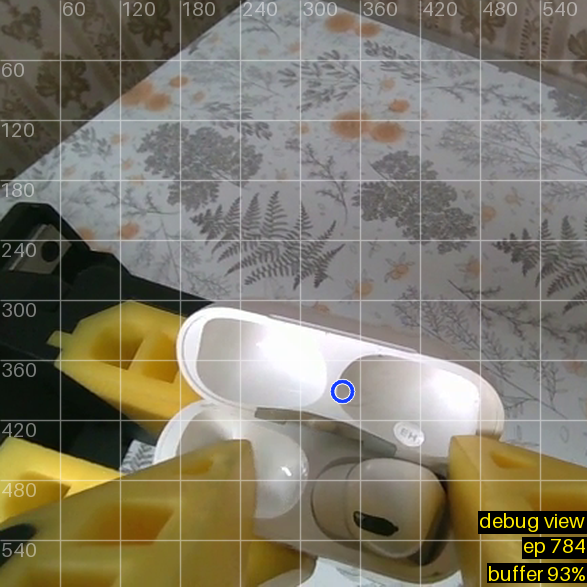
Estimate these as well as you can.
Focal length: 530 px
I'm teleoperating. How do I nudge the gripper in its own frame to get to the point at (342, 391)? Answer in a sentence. Along the gripper's own axes, the point at (342, 391) is offset from the fingertips by 0.2 centimetres left, 1.2 centimetres up and 0.5 centimetres forward.
